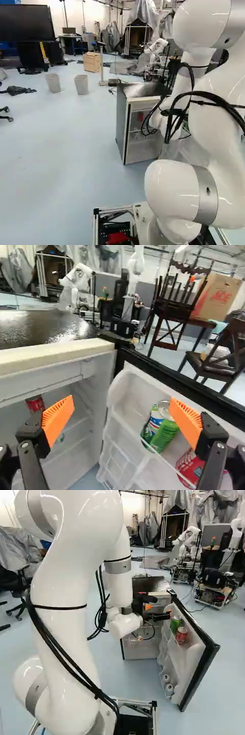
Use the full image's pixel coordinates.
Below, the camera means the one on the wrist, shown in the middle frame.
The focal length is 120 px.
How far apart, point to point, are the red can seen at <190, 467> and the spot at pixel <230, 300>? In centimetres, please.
267.1
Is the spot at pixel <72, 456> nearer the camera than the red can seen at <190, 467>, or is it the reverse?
red can seen at <190, 467>
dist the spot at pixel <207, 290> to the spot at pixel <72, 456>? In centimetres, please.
274.5
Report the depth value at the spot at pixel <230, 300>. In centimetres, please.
193.9
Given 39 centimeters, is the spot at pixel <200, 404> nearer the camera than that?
Yes.
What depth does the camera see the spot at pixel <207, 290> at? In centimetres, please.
196.0
